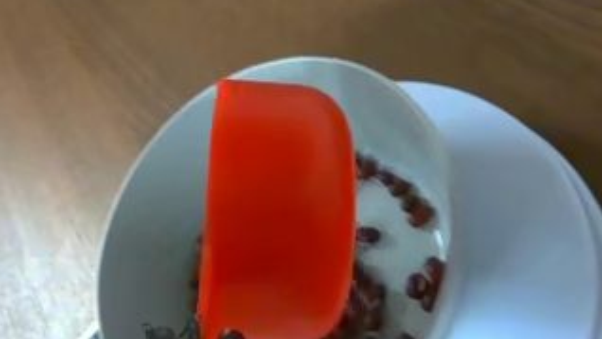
Question: I'd like to know how much farther the point at (x=565, y=315) is than the point at (x=283, y=271) from where the camera is. In cm, please. A rough figure will do. Use a full sentence.
Answer: The point at (x=565, y=315) is farther from the camera than the point at (x=283, y=271) by 7 cm.

Question: Who's farther from the camera here, the point at (x=597, y=33) or the point at (x=91, y=231)? Use a full sentence.
Answer: Of the pair the point at (x=597, y=33) and the point at (x=91, y=231), the one farther out is the point at (x=91, y=231).

Question: Quick check: how far is the point at (x=78, y=209) from the point at (x=565, y=315)? In cm, please. A rough figure will do. Use a full sentence.
Answer: Taking depth into account, the point at (x=78, y=209) and the point at (x=565, y=315) are 27 cm apart.

Question: How far is the point at (x=74, y=262) from the point at (x=283, y=271)? In cm, please. A rough figure will do. Use a full sentence.
Answer: Measured in 3D, the distance from the point at (x=74, y=262) to the point at (x=283, y=271) is 26 cm.

Question: How far from the camera would you say the point at (x=230, y=188) is? In cm, please. A rough figure will do. Use a full sentence.
Answer: The scene depth at the point at (x=230, y=188) is 11 cm.

